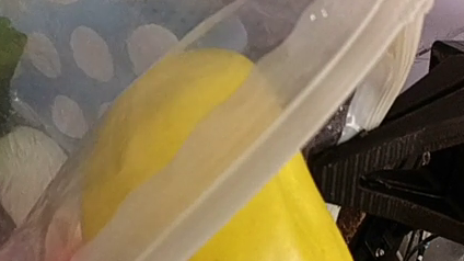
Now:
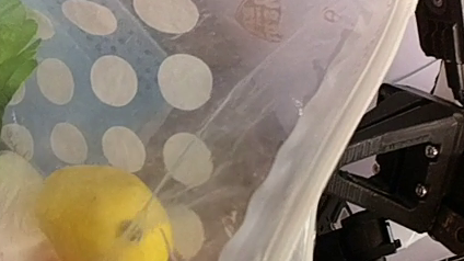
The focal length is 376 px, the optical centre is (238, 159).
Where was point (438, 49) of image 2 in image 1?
moved
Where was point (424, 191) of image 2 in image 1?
moved
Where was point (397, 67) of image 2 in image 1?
out of view
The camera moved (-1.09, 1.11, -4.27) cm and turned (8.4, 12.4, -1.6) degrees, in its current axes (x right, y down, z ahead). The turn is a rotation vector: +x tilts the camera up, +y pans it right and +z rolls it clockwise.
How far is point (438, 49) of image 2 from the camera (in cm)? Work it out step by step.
Match in image 1: it moved, so can't triangulate
Depth by eye ≈ 17.3 cm
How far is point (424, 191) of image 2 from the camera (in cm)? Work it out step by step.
Match in image 1: it moved, so can't triangulate
Depth by eye ≈ 17.1 cm
